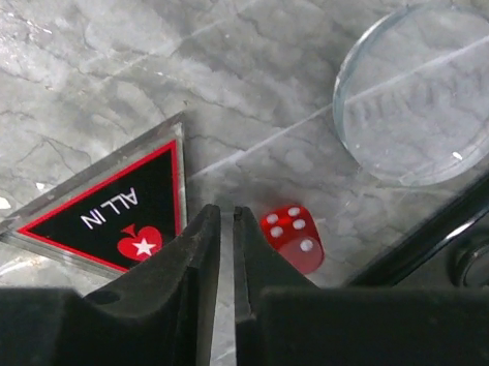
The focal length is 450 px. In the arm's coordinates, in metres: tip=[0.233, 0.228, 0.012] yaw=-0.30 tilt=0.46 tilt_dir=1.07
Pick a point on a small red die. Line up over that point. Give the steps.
Small red die: pixel (287, 223)
Going straight down, the gripper lands at: (224, 208)
Offset right in the picture ≈ 0.020 m
Offset up in the picture ≈ -0.005 m
Picture right, in the arm's axes = (cos(yaw), sin(yaw)) = (cos(-0.30), sin(-0.30)) = (0.955, -0.296)
Picture up, in the arm's axes = (-sin(yaw), cos(yaw)) = (0.296, 0.955)
Move = offset right * picture right + offset up * picture up = 0.020 * (0.955, -0.296) + (-0.005) * (0.296, 0.955) = (0.018, -0.011) m
New position = tip + move = (0.233, 0.228) + (0.018, -0.011) = (0.251, 0.217) m
Distance to move = sqrt(0.018^2 + (-0.011)^2) = 0.021 m
Lined up already (within 0.02 m)? 0.021 >= 0.02, so no
